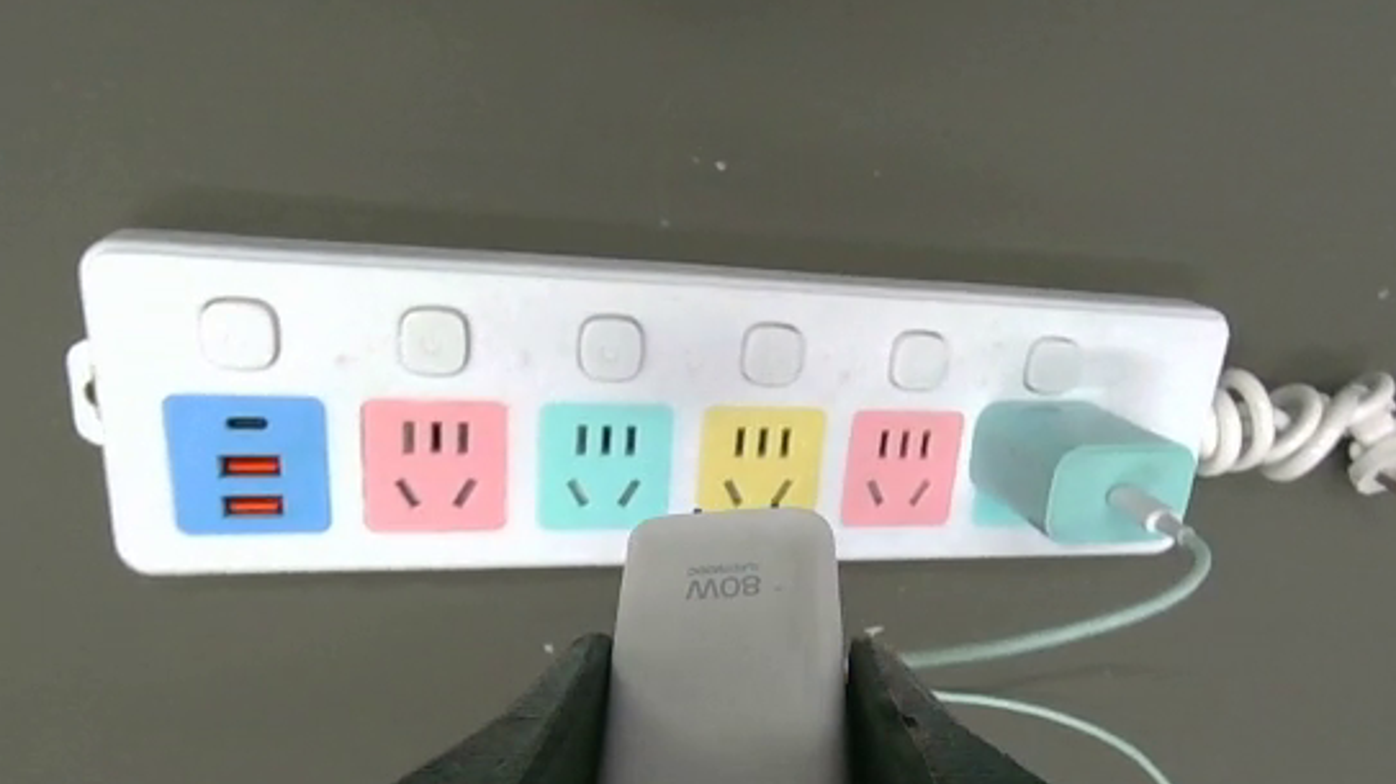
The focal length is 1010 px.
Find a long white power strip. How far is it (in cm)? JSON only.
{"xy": [662, 327], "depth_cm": 25.0}
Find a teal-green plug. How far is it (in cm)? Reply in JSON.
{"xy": [1083, 476], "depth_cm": 25.1}
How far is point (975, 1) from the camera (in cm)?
27.2
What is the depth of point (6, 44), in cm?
21.7
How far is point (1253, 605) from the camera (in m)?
0.38
